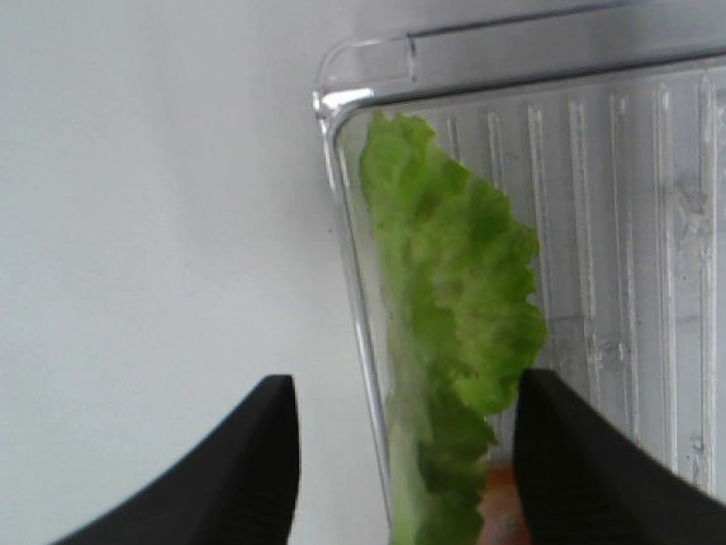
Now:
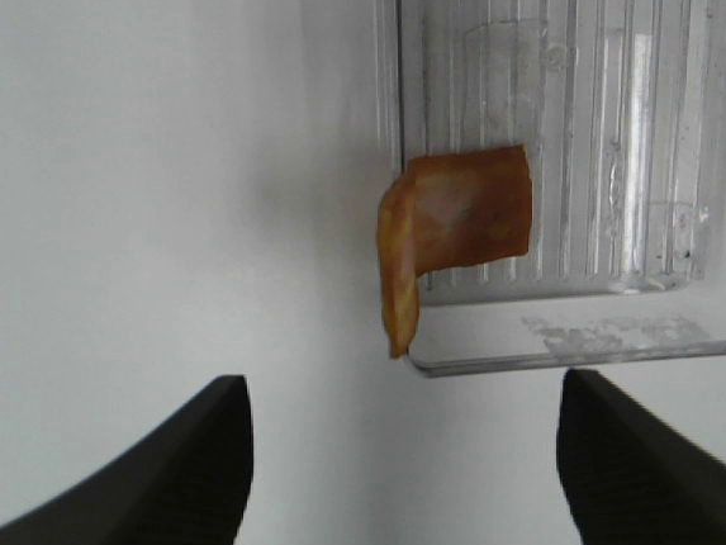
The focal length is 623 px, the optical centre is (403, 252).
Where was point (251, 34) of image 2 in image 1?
[246, 369]
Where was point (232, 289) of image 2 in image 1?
out of view
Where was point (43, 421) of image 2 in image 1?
out of view
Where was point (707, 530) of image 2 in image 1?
on the gripper
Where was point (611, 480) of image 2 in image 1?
on the gripper
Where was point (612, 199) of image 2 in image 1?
hidden
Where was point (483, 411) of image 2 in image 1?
out of view
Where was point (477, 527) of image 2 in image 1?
out of view
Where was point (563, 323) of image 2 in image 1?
out of view
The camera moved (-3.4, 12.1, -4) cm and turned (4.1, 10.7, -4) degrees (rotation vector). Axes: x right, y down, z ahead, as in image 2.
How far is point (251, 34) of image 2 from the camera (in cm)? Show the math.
Match in image 1: (246, 369)
Lens distortion: small
Corrected for the turn = (246, 369) rotated by (-4.1, -10.7, 4) degrees = (100, 409)
Disparity in y = 409 - 34 = 375 px
Pixels from centre = 409 - 252 = 157 px
Depth = (focal length * move down - pixels from centre * move ahead) / disparity = (623 * 12.1 - 157 * (-4)) / 375 = (7538.3 - (-628)) / 375 = 8166.3 / 375 = 21.8 cm
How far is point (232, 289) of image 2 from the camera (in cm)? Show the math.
Match in image 1: out of view, so can't triangulate
Depth by eye ≈ 23.6 cm
